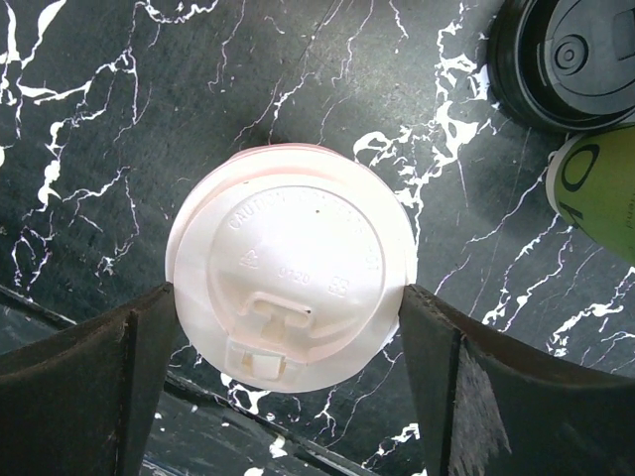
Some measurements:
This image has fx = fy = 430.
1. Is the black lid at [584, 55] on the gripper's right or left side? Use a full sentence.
To reach the black lid at [584, 55], the hand has to go right.
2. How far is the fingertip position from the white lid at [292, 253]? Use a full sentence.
The straight-line distance between the gripper tips and the white lid at [292, 253] is 1.7 centimeters.
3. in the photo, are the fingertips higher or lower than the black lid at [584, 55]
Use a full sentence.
In the photo, the fingertips appear lower than the black lid at [584, 55].
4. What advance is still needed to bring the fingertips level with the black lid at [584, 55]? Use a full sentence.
The black lid at [584, 55] lies ahead of the gripper tips, along the gripper axis, by 12.2 centimeters.
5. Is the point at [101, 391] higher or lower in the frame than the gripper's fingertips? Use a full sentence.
The point at [101, 391] is lower in the frame.
